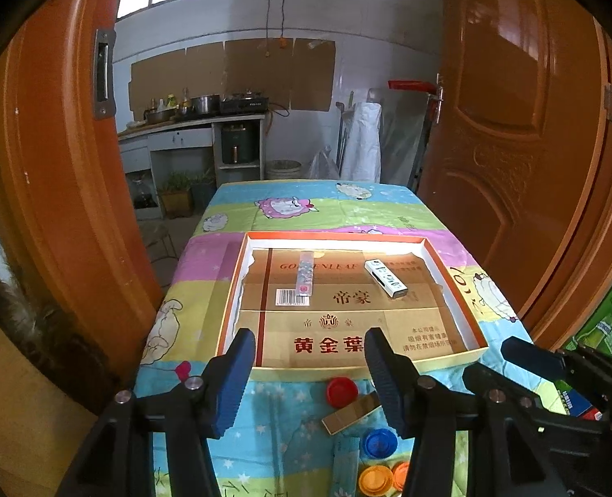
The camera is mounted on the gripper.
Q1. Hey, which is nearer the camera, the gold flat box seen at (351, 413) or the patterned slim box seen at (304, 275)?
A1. gold flat box

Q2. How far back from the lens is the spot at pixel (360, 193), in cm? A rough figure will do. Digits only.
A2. 63

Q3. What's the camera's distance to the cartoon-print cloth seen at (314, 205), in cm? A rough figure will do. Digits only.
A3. 55

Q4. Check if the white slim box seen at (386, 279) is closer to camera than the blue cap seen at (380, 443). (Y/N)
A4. N

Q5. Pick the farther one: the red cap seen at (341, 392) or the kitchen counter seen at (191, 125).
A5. kitchen counter

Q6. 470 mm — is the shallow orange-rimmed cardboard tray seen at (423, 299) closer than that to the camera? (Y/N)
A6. Y

